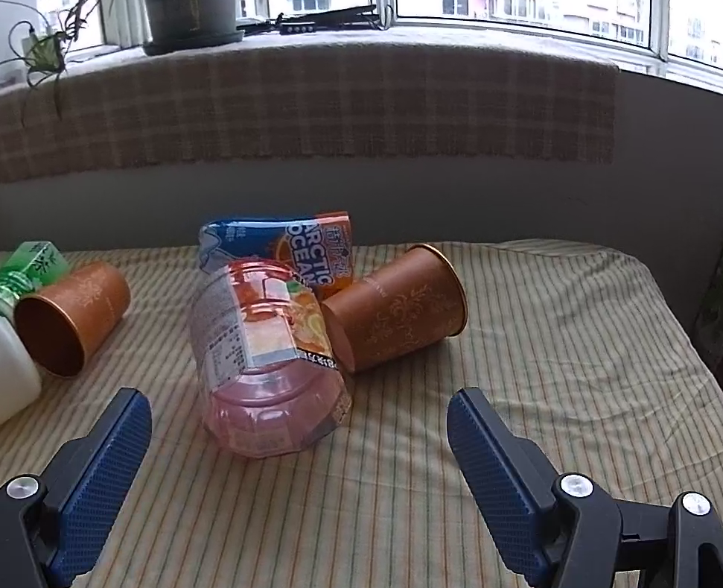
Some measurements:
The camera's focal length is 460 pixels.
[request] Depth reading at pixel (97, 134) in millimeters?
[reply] ~469 millimeters.
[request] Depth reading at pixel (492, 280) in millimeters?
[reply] ~389 millimeters.
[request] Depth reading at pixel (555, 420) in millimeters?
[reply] ~264 millimeters.
